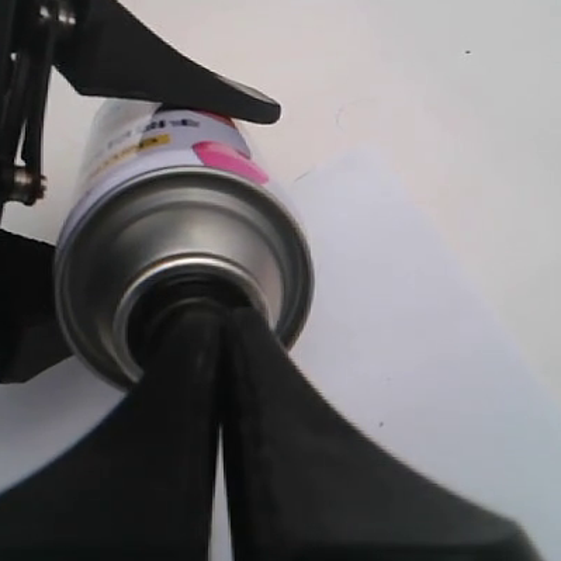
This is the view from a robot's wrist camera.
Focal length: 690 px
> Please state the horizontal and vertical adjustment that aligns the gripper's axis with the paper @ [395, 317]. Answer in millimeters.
right by 69 mm / down by 57 mm
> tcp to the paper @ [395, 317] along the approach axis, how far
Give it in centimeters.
12.6 cm
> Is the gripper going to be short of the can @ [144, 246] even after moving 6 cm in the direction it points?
no
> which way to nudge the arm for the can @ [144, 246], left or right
left
